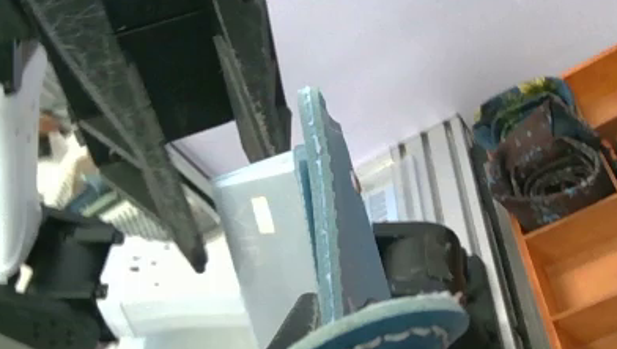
<question>How far back from the lens is the spot at (568, 202)?</question>
<answer>About 51.8 cm</answer>
<question>From this vantage point, how far off is the spot at (551, 235)?</question>
<answer>About 53.1 cm</answer>
<question>What depth does the camera see the spot at (378, 140) at?</question>
<answer>About 80.5 cm</answer>
<question>please estimate depth for the spot at (587, 220)</question>
<answer>About 52.2 cm</answer>
<question>the depth at the spot at (337, 8)?</question>
<answer>About 69.5 cm</answer>
